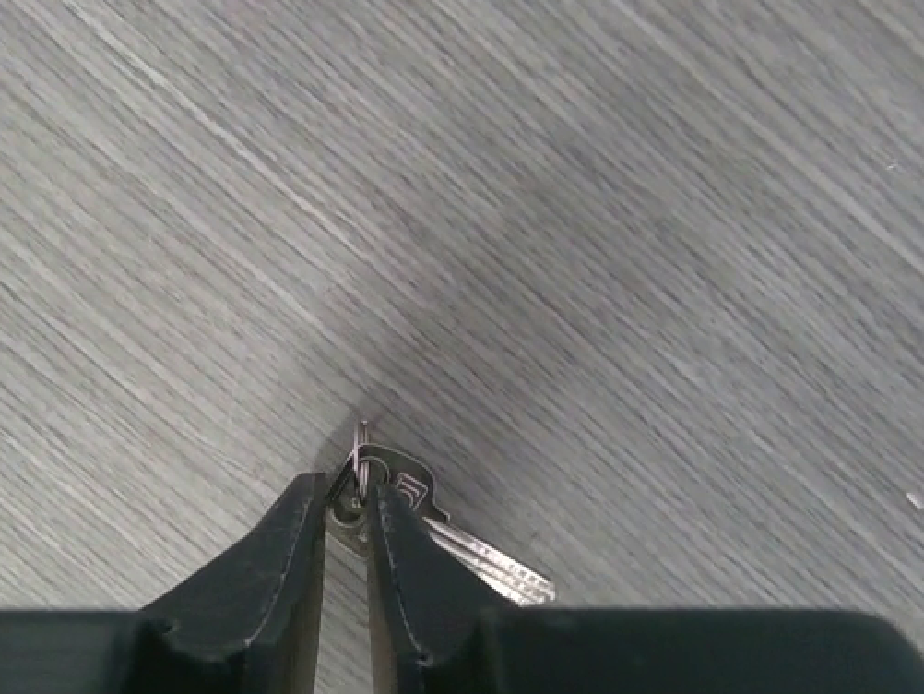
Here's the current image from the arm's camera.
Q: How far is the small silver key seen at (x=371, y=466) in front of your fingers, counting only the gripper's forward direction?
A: 7 millimetres.
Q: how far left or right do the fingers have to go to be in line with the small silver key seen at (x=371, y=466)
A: 6 millimetres right.
